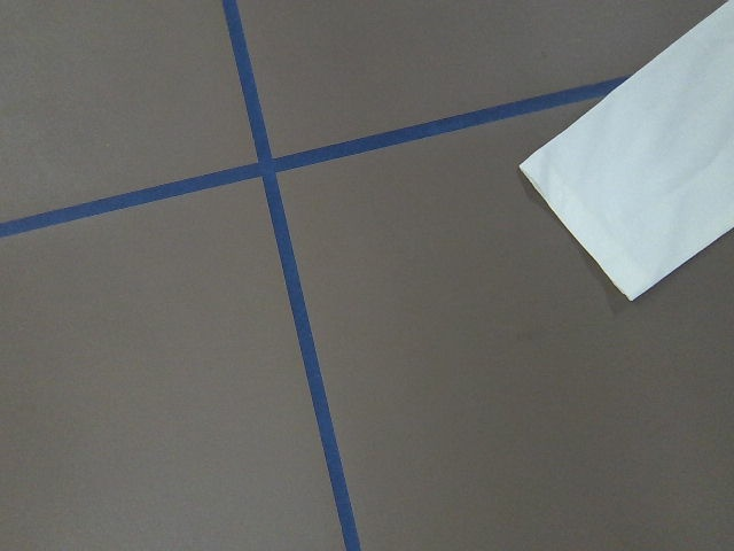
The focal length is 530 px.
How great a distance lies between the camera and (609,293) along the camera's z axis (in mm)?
368

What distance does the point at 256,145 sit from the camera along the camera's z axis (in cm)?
37.2

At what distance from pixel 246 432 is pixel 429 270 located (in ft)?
0.559

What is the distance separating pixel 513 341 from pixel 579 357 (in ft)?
0.153

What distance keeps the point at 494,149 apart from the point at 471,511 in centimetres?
24.8

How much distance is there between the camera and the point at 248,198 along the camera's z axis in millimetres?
372

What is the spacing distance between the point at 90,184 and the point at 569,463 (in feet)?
1.259

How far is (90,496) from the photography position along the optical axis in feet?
1.221

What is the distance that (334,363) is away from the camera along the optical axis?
1.216ft

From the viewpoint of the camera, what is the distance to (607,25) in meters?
0.368

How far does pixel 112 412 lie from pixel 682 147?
1.425ft

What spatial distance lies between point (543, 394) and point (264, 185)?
0.788 ft

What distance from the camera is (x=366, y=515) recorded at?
0.365 m

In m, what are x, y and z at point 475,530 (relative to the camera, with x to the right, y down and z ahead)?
(0.073, 0.171, 0.362)

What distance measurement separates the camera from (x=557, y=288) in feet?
1.210

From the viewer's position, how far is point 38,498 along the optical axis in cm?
37.2

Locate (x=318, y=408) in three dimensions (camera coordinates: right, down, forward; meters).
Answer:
(-0.034, 0.090, 0.371)

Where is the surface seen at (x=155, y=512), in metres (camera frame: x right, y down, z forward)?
(-0.147, 0.162, 0.369)
